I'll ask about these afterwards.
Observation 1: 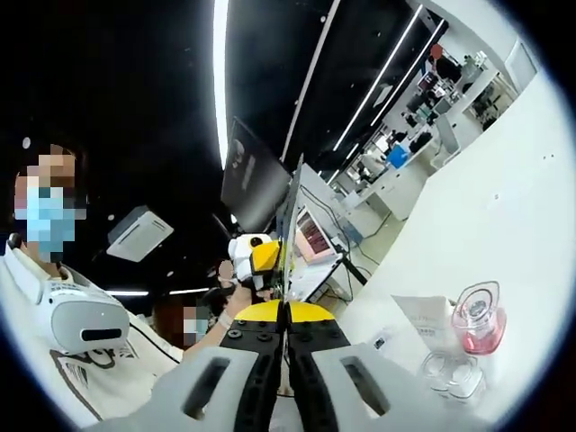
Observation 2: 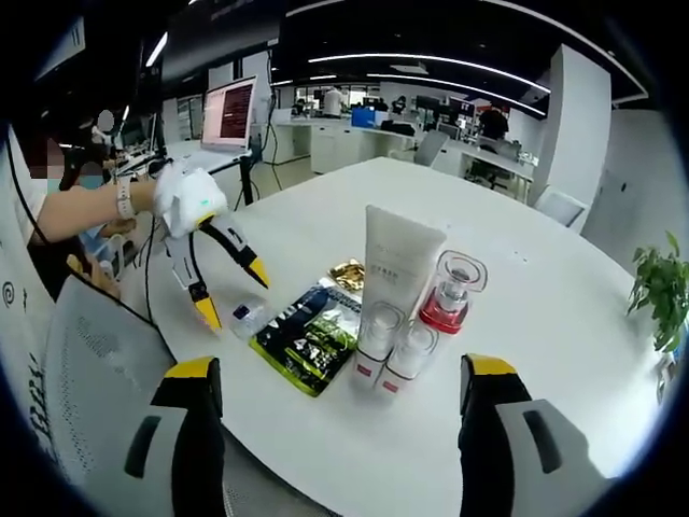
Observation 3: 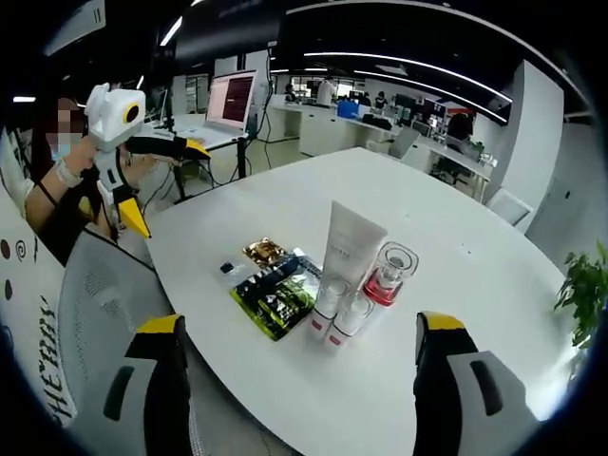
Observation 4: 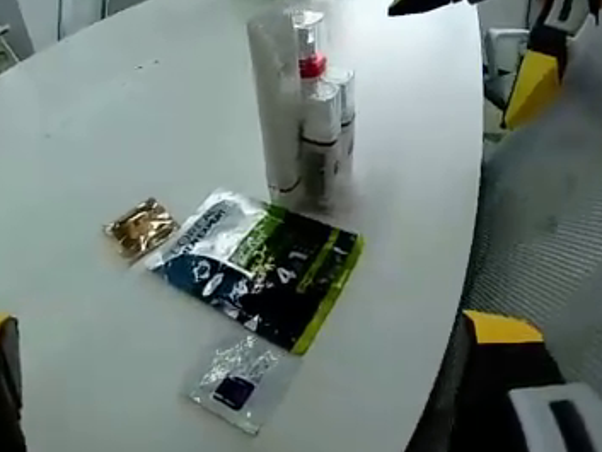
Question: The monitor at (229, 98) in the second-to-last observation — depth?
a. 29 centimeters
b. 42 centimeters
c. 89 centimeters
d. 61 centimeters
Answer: d

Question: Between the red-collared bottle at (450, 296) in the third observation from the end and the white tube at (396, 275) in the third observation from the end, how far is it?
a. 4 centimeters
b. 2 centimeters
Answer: a

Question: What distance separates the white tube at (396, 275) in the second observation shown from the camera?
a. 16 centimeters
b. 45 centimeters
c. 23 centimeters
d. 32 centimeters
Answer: a

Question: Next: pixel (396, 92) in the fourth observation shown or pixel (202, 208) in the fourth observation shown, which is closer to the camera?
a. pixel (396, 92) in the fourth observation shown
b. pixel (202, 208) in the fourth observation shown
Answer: b

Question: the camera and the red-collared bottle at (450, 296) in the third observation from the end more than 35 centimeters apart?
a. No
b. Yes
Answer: a

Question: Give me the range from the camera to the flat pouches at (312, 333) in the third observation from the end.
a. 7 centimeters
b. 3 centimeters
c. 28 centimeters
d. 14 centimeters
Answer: c

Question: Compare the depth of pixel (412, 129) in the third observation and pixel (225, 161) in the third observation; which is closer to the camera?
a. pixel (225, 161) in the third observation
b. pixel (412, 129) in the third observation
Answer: b

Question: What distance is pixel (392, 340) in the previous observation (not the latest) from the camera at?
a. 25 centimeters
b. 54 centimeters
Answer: a

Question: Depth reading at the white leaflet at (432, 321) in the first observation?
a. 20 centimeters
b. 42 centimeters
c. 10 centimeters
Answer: c

